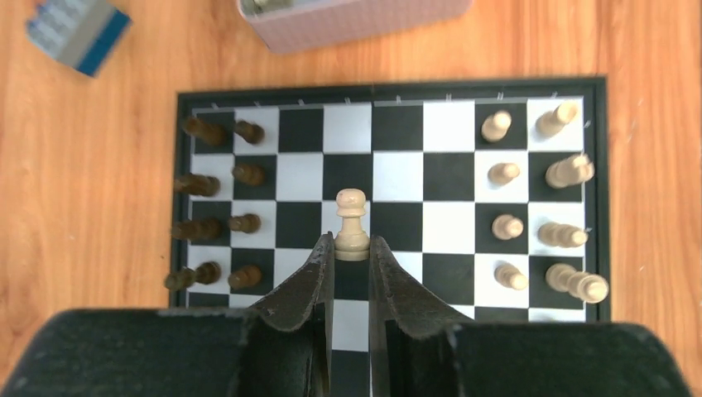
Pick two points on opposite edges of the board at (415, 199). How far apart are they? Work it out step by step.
Actual size ≈ 31.3 cm
Edges: (174, 199), (608, 199)
Size in the image = 608 − 174 = 434 px
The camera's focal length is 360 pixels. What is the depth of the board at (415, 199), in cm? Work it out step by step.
Depth = focal length × actual size / size in the image = 360 × 31.3 / 434 = 26.0 cm
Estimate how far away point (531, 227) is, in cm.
24.2
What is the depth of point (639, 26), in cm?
25.7
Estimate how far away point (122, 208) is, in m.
0.311
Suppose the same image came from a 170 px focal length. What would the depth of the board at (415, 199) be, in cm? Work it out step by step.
Depth = focal length × actual size / size in the image = 170 × 31.3 / 434 = 12.3 cm
